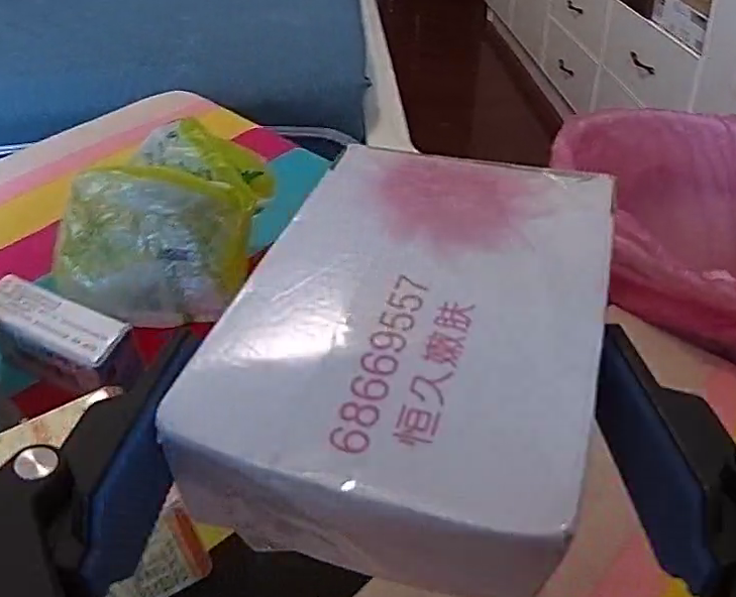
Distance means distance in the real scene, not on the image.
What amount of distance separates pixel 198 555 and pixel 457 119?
2.058 meters

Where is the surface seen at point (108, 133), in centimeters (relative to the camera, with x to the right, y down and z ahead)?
(-18.8, -11.1, 40.8)

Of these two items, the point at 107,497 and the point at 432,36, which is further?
the point at 432,36

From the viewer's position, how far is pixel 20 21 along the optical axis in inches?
39.78

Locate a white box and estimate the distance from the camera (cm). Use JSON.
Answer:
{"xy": [402, 364], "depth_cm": 9.9}

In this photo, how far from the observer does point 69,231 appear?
245 millimetres

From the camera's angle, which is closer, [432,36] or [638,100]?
[638,100]

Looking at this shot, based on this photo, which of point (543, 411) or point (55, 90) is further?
point (55, 90)

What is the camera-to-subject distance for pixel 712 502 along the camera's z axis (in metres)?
0.070

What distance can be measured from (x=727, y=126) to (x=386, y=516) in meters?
0.434

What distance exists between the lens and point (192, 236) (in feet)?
0.833

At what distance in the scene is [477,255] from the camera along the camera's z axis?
0.115m

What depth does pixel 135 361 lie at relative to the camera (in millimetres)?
234

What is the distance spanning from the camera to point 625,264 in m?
0.277

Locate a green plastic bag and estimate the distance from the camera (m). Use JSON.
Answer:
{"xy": [160, 223], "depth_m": 0.249}

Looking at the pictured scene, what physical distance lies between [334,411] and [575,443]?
0.036 metres

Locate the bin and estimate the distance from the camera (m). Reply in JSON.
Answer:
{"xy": [695, 243], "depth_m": 0.444}

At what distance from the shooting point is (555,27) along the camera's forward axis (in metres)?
1.858

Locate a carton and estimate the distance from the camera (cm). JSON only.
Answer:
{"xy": [163, 570], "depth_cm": 16.7}

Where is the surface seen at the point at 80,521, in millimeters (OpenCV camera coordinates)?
(-37, 30, 71)

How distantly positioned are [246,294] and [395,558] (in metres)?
0.052

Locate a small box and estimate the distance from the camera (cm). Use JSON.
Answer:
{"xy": [48, 324], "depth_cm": 22.2}
